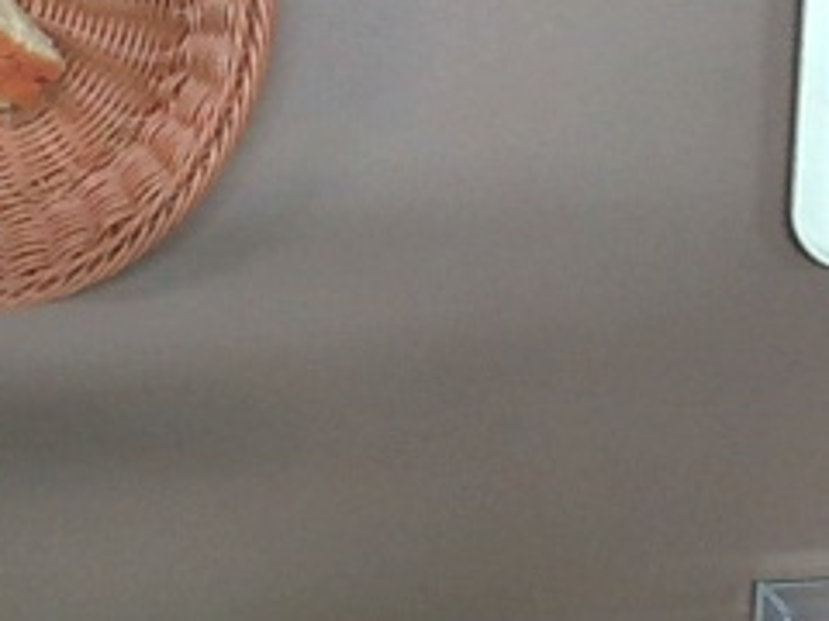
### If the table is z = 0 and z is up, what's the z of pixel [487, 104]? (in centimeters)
Approximately 0.0 centimeters.

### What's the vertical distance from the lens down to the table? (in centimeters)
Approximately 65.0 centimeters.

